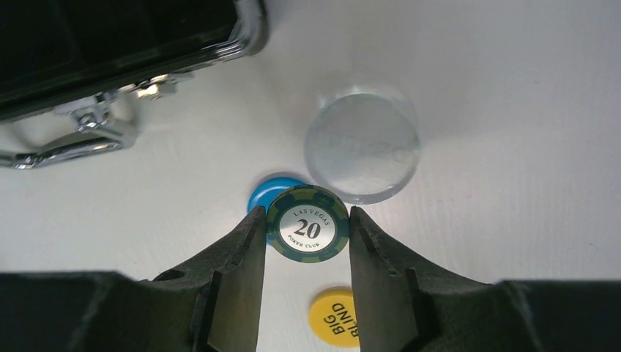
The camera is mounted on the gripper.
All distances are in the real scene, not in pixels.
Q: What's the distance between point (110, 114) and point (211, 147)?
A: 5.5 cm
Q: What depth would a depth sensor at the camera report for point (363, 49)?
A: 16.0 cm
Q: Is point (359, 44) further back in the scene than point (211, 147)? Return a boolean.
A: False
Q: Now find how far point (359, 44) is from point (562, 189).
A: 13.5 cm
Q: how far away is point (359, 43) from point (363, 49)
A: 0.4 cm
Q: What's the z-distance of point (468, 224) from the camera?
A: 18.6 cm
